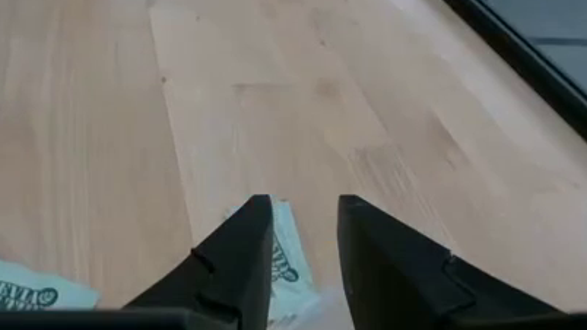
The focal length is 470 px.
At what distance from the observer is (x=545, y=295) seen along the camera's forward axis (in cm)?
25.9

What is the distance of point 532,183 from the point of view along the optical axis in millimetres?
322

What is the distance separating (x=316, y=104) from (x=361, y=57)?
0.271 ft

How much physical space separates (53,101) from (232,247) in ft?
0.779

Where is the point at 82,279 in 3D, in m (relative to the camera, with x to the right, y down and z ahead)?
(-0.092, 0.050, 0.201)

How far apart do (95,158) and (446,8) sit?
1.293 ft

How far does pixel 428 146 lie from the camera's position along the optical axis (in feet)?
1.059

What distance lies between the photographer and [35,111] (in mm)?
259

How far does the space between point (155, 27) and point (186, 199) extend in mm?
165

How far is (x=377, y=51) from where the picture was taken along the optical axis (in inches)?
15.49

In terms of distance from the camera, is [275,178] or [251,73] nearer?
[275,178]

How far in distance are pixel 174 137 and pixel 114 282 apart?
0.313 feet

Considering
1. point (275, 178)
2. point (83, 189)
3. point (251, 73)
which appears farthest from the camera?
point (251, 73)

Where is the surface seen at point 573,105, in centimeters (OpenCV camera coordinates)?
(21.8, -4.7, 38.3)

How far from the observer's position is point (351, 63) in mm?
372

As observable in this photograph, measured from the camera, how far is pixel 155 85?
29.8cm

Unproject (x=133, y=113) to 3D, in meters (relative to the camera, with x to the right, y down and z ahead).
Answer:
(-0.097, -0.031, 0.277)

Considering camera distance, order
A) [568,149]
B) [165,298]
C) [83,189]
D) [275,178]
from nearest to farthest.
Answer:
1. [165,298]
2. [83,189]
3. [275,178]
4. [568,149]

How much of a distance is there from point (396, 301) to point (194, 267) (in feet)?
0.102

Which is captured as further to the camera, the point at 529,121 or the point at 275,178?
the point at 529,121

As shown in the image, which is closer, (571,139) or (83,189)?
(83,189)

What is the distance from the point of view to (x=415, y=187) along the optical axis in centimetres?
29.3

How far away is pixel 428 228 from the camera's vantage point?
0.272 meters
